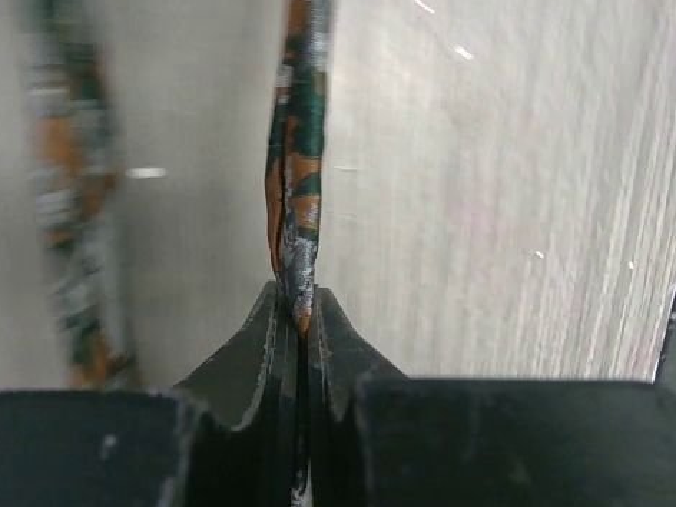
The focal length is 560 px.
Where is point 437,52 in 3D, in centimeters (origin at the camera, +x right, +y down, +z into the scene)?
(3.0, -6.1, 16.8)

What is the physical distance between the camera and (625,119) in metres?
0.186

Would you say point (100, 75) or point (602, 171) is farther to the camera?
point (602, 171)

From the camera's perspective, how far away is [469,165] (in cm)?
18.2

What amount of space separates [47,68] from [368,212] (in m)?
0.103

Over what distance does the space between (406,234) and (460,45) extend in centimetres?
6.1

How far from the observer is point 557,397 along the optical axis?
3.5 centimetres

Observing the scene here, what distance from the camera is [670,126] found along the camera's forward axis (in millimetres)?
190

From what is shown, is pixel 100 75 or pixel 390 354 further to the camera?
pixel 390 354

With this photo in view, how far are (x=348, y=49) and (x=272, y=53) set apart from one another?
0.022 meters

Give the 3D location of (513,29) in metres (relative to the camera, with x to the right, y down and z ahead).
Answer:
(0.053, -0.068, 0.170)

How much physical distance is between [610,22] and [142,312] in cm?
17.4

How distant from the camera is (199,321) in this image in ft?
0.606

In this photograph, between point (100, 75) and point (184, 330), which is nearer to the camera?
point (100, 75)

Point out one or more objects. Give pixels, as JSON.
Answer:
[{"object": "rust-and-green fabric", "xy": [300, 125]}]

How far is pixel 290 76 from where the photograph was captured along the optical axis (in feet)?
0.464

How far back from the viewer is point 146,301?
0.587ft

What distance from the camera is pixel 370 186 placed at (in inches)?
7.04
